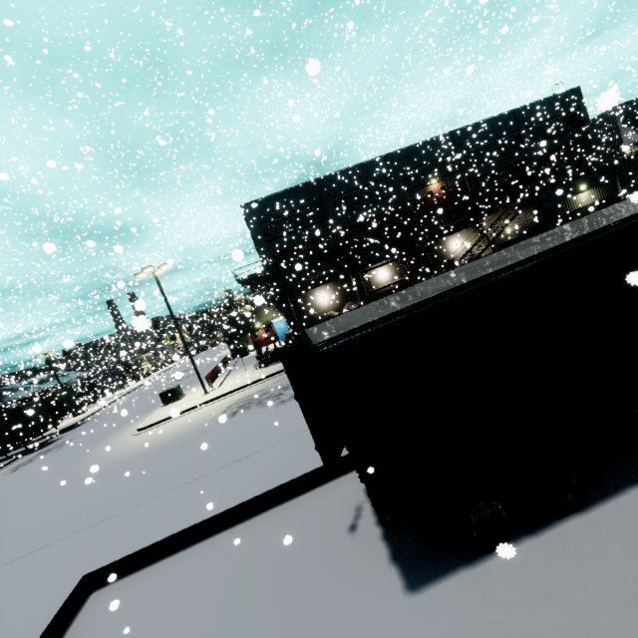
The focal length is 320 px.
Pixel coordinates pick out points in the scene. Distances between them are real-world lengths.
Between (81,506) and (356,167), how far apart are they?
31.7m

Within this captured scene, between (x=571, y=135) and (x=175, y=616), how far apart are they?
51882mm

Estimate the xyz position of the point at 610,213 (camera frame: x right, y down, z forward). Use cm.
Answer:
(561, -202, 614)

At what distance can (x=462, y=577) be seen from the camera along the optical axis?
4.68 metres

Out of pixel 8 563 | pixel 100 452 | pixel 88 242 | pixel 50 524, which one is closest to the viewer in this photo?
pixel 88 242

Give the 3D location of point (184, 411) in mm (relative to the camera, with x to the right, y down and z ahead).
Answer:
(-8978, 6174, 21359)

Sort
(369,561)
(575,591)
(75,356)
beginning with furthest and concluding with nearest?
(75,356) > (369,561) > (575,591)

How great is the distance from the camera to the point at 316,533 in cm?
663

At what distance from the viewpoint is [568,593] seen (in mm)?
4023

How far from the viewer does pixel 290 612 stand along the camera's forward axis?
17.0 ft

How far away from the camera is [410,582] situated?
490 centimetres

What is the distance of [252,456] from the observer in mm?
10344

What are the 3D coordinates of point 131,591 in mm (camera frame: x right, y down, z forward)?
(-4169, 6050, 7078)

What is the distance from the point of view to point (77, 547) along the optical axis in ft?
29.2

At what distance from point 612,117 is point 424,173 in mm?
48995

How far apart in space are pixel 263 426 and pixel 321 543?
747 cm

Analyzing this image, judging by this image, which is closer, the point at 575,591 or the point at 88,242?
the point at 575,591

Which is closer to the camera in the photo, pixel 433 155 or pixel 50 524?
pixel 50 524

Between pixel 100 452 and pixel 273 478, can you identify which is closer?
pixel 273 478

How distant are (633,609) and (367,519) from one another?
12.9 feet

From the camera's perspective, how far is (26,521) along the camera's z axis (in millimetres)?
13156

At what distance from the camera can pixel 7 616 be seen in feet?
23.3

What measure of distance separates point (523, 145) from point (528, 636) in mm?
44855
